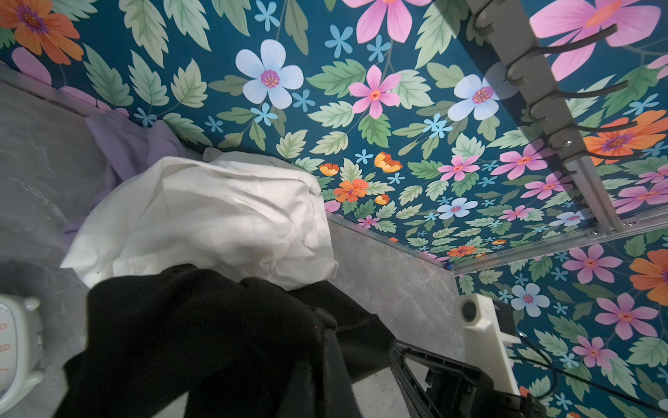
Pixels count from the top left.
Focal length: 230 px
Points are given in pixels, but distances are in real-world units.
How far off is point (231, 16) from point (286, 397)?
About 340 mm.

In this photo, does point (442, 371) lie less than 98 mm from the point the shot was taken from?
No.

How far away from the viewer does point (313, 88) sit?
About 332 mm.

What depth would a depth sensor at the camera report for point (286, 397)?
About 59 mm.

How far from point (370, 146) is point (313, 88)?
About 141 mm.

